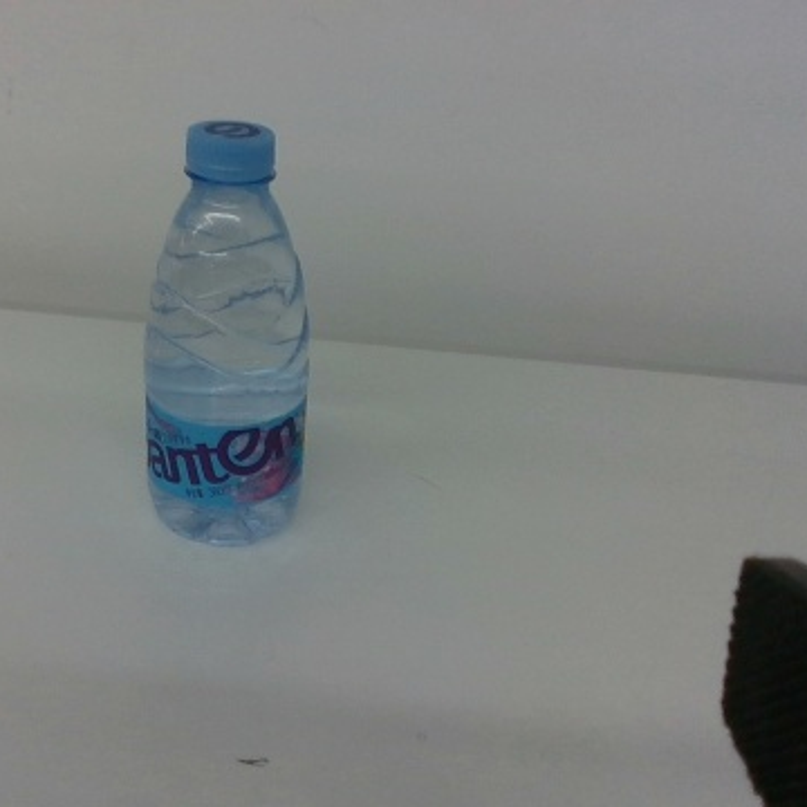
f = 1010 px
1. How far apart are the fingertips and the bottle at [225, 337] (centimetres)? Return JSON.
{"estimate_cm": 24.7}
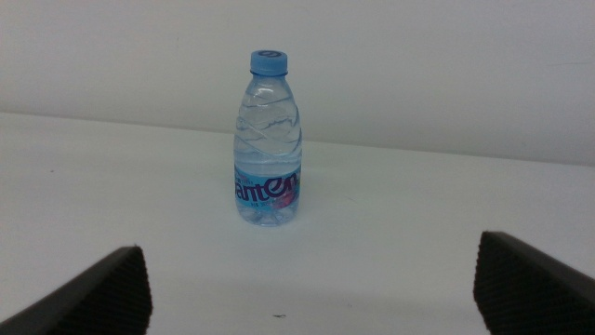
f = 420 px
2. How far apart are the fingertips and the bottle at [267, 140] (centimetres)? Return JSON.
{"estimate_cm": 24.7}
